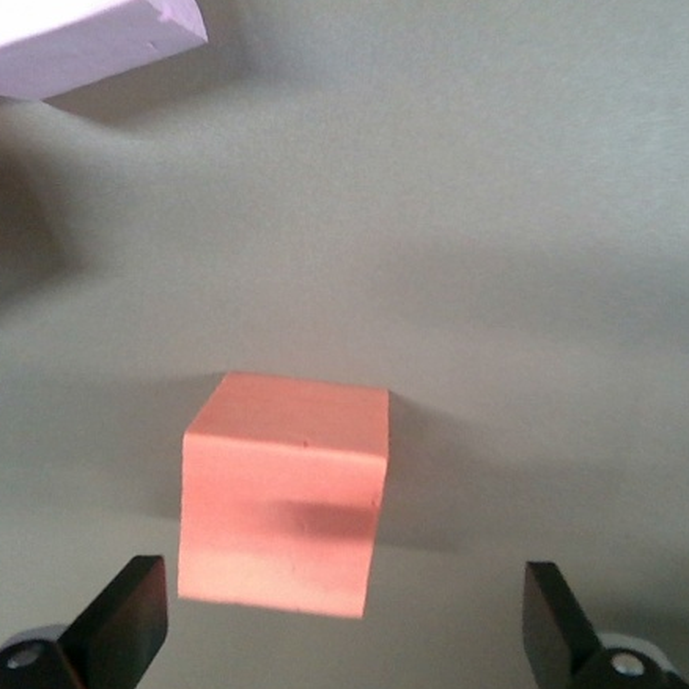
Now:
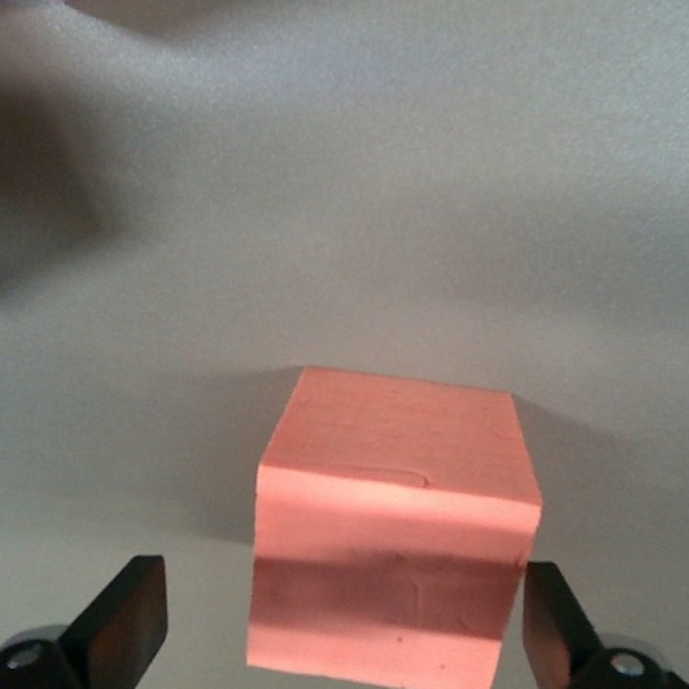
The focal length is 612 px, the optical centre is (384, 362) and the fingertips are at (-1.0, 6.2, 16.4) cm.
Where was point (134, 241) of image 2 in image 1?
[93, 275]
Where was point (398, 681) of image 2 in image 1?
[294, 604]
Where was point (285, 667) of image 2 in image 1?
[207, 597]
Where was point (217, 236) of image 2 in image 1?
[158, 271]
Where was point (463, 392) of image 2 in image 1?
[349, 389]
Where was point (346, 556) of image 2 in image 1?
[249, 502]
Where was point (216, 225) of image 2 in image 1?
[157, 263]
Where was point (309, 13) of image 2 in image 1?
[224, 110]
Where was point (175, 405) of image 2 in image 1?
[125, 404]
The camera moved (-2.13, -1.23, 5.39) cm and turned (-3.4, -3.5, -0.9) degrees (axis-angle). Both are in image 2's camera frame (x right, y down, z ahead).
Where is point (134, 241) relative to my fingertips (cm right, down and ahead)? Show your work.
Same point in image 1: (93, 275)
Lens distortion: small
Without the rotation = (93, 275) rotated by (3.4, 3.5, 0.9) degrees = (137, 236)
Shift in y = 236 - 241 = -5 px, too small to triangulate
Depth ~ 17.2 cm
Right of the camera = (x - centre x) * depth / focal length = (134 - 384) * 17.2 / 612 = -7.0 cm
Down from the camera = (y - centre y) * depth / focal length = (241 - 362) * 17.2 / 612 = -3.4 cm
Offset = (right, down, depth) - fingertips = (-7.0, -3.4, 17.2) - (-1.0, 6.2, 16.4) = (-6.0, -9.6, 0.8) cm
Is that point where the fingertips would close? no
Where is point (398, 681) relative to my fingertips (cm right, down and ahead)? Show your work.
Same point in image 1: (294, 604)
Lens distortion: small
Without the rotation = (294, 604) rotated by (3.4, 3.5, 0.9) degrees = (330, 560)
Shift in y = 560 - 681 = -121 px
Pixels from centre = 560 - 362 = 198 px
Depth = (focal length * move down - pixels from centre * move ahead) / shift = (612 * (-1.23) - 198 * 5.39) / (-121) = (-752.76 - 1067.22) / (-121) = -1819.98 / (-121) = 15.0 cm
Right of the camera = (x - centre x) * depth / focal length = (398 - 384) * 15.0 / 612 = 0.3 cm
Down from the camera = (y - centre y) * depth / focal length = (681 - 362) * 15.0 / 612 = 7.8 cm
Offset = (right, down, depth) - fingertips = (0.3, 7.8, 15.0) - (-1.0, 6.2, 16.4) = (1.3, 1.6, -1.4) cm
Is that point where the fingertips would close? maybe
